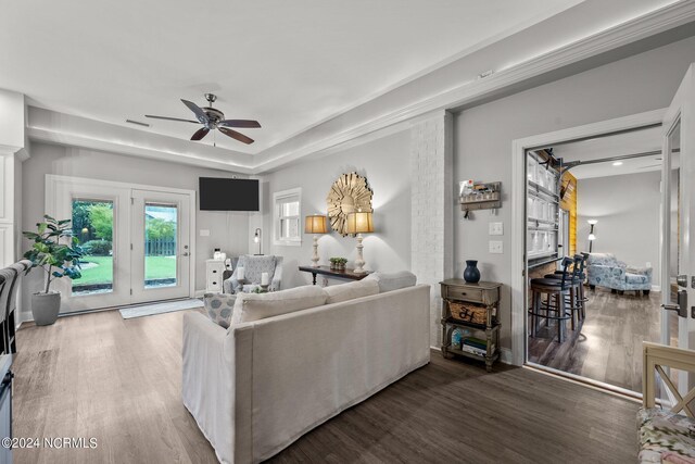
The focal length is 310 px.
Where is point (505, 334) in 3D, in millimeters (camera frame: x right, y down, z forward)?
(1547, 1000, 3016)

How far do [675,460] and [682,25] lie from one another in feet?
8.42

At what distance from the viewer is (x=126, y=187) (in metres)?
5.29

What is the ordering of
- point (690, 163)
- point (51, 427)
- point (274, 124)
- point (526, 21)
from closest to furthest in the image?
point (690, 163) → point (51, 427) → point (526, 21) → point (274, 124)

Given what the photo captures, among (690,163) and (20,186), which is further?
(20,186)

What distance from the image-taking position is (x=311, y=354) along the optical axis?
1946 millimetres

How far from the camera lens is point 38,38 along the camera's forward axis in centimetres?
277

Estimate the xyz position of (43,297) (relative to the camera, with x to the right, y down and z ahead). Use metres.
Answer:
(-4.14, 0.89, 4.20)

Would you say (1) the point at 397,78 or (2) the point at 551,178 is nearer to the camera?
(1) the point at 397,78

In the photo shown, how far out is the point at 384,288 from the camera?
2.71 metres

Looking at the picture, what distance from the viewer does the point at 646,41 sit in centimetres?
218

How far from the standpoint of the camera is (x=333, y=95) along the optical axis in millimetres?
3943

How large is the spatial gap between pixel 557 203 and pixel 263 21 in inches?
233

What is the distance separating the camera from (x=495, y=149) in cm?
310

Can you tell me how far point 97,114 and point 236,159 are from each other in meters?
2.35

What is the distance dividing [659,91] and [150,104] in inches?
210

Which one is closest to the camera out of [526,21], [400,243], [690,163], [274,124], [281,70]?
[690,163]

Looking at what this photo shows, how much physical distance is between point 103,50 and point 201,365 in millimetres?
3100

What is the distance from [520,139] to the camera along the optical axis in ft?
9.51

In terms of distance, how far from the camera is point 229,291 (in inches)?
189

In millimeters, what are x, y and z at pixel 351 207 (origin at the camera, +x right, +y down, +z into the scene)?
(57, -373, 4594)

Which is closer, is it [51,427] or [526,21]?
[51,427]

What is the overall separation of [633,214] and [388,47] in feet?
24.5
